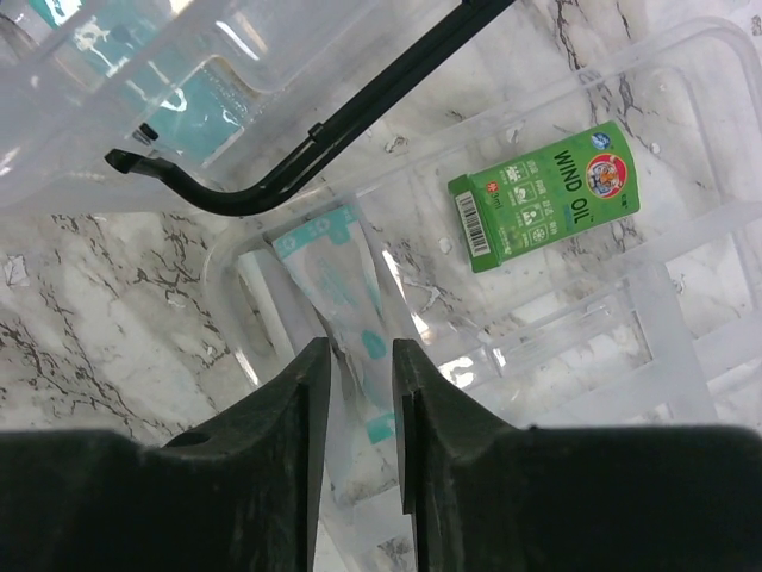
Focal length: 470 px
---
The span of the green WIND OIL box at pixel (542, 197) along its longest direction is 6.2 cm.
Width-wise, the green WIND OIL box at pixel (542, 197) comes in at 3.2 cm.
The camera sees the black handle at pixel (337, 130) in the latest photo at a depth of 10.9 cm.
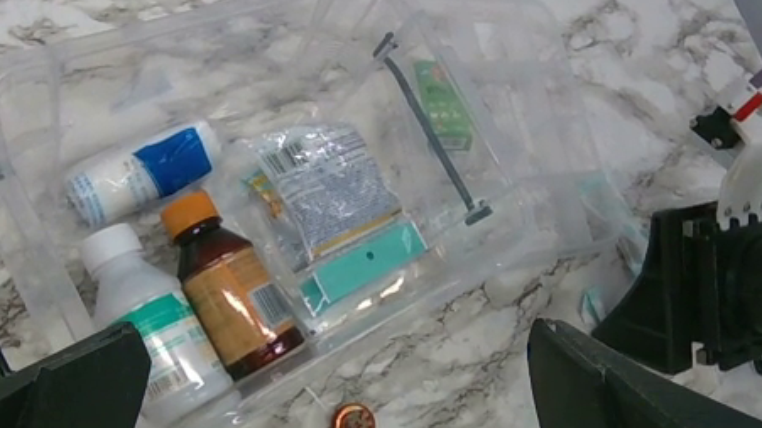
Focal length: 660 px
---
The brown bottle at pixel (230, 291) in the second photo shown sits 33.6 cm from the camera.
